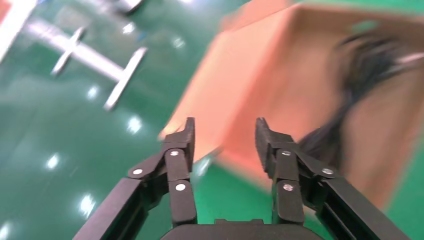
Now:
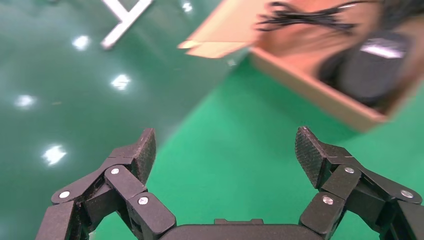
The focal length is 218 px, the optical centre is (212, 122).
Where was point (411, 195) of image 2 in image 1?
on the gripper
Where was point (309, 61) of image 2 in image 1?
hidden
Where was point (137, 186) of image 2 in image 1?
on the gripper
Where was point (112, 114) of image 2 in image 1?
hidden
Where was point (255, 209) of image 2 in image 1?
out of view
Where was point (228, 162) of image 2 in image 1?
out of view
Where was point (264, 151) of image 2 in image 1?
out of view
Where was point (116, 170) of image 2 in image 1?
on the gripper
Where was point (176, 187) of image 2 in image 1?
out of view
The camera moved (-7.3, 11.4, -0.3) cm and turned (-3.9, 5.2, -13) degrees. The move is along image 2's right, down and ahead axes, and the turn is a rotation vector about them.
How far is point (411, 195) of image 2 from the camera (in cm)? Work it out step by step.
Match in image 1: it moves with the camera, so can't triangulate
Estimated depth ≈ 9.1 cm
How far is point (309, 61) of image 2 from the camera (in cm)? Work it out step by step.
Match in image 1: hidden, so can't triangulate
Estimated depth ≈ 31.9 cm
